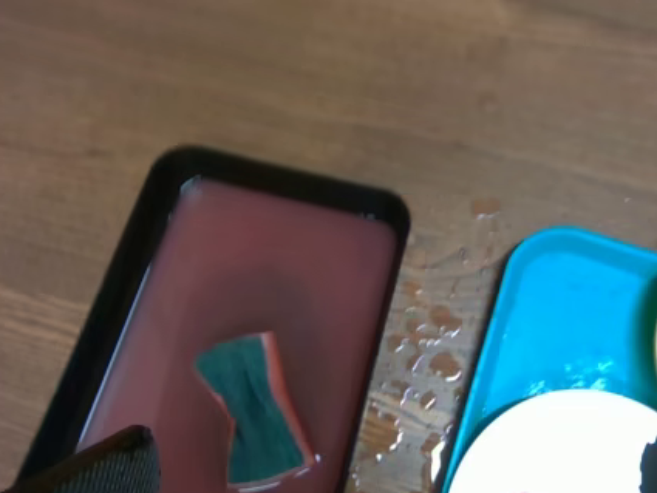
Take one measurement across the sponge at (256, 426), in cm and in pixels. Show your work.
Real size: about 9.5 cm
Edge pixels: (229, 342), (276, 484)
Size in pixels = sqrt((276 - 229)^2 + (484 - 342)^2) = 150 px
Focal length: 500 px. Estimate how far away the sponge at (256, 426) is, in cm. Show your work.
Distance from the camera = focal length * real size / size in pixels = 500 * 9.5 / 150 = 31.7 cm
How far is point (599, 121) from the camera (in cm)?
42.5
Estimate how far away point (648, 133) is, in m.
0.424
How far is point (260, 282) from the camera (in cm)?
36.6
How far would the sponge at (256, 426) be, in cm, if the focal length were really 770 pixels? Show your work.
Distance from the camera = focal length * real size / size in pixels = 770 * 9.5 / 150 = 48.8 cm
